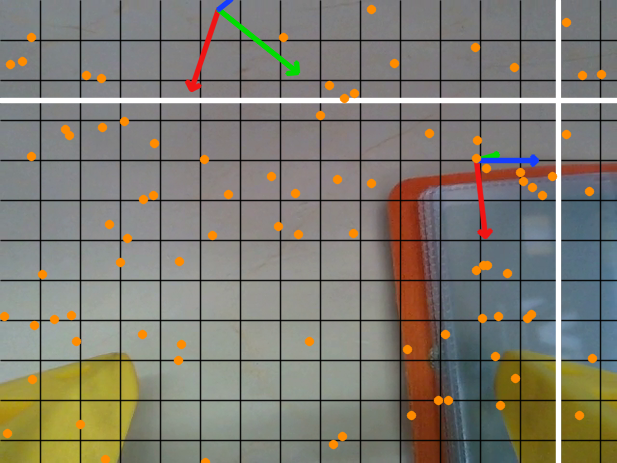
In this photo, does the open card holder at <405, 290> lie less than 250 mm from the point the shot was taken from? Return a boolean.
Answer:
True
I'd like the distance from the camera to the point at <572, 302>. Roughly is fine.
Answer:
111 mm.
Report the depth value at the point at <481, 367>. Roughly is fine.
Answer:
109 mm.
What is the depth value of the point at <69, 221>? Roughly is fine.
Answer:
109 mm.
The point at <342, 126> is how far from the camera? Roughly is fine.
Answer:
116 mm.
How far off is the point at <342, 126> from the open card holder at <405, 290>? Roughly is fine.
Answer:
53 mm.
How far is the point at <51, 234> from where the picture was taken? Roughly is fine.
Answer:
108 mm.
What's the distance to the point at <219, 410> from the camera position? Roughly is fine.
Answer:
108 mm.
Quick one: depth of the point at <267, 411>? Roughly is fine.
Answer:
109 mm.
